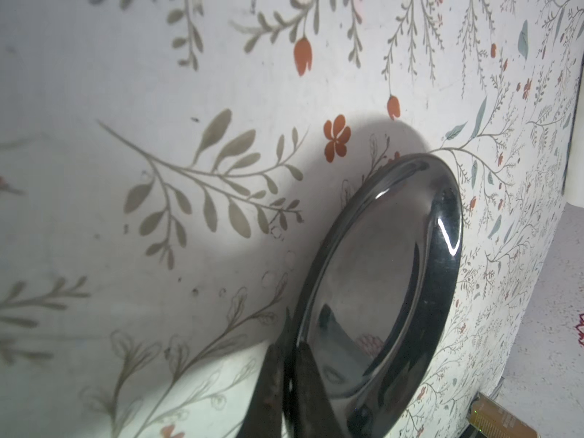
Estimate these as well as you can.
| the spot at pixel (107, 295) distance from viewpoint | 0.066 meters |
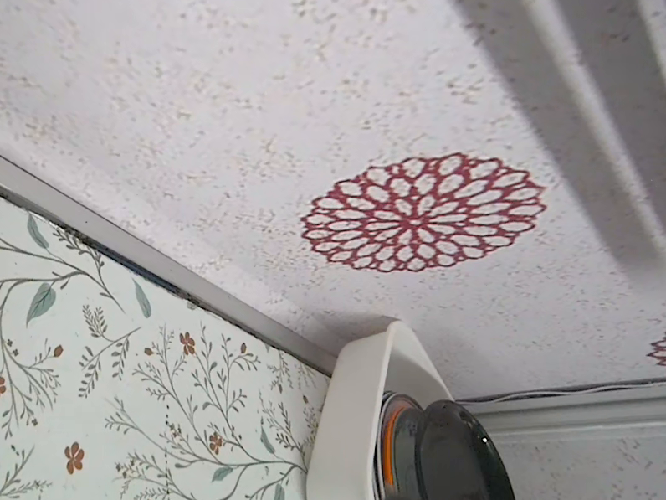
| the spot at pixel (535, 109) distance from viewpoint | 0.407 meters |
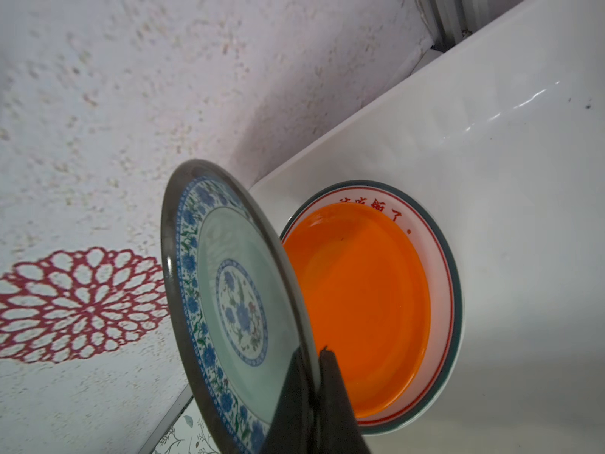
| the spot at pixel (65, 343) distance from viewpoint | 0.306 meters |
